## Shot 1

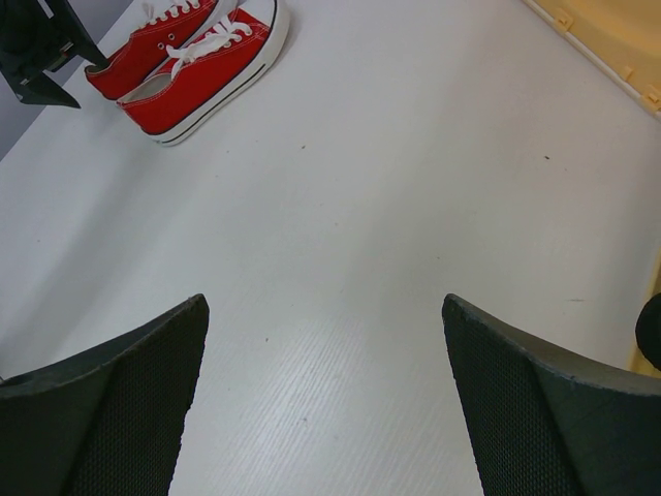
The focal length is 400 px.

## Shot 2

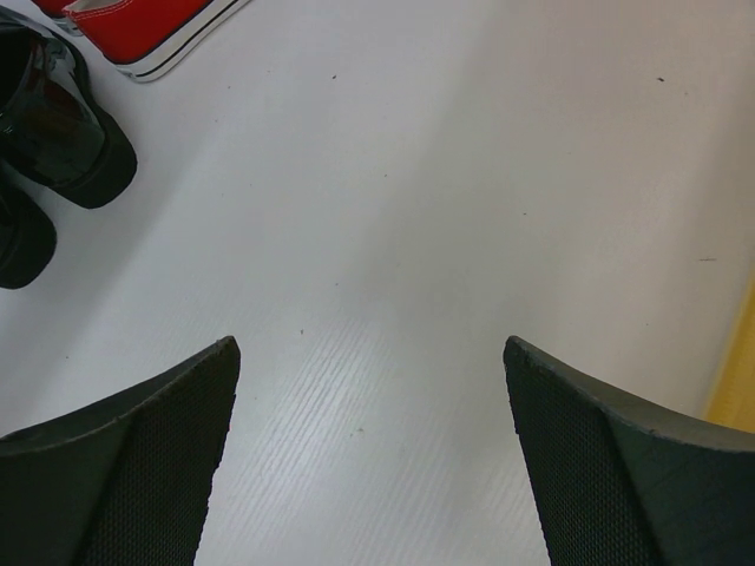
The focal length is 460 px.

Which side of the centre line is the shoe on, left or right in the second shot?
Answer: left
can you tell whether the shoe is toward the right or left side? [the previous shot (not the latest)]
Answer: left
